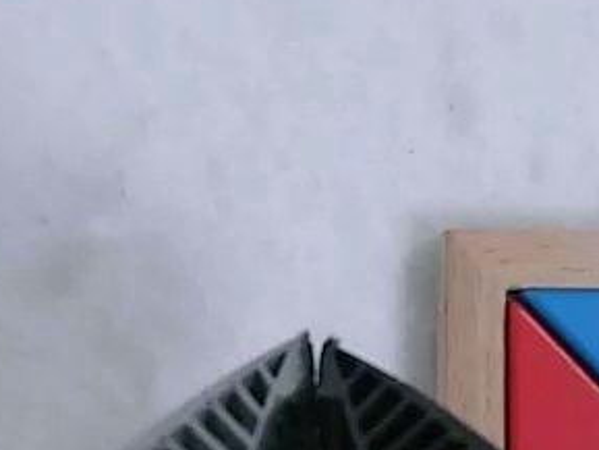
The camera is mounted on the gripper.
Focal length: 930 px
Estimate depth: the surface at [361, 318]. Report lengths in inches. 6.2 inches.
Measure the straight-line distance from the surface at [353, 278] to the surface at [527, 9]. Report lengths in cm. 5.7 centimeters.
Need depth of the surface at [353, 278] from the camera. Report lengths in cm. 15.7 centimeters.
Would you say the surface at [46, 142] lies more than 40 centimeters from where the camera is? No.
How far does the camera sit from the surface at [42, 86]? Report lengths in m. 0.162 meters.
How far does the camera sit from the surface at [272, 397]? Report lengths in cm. 10.9 centimeters.
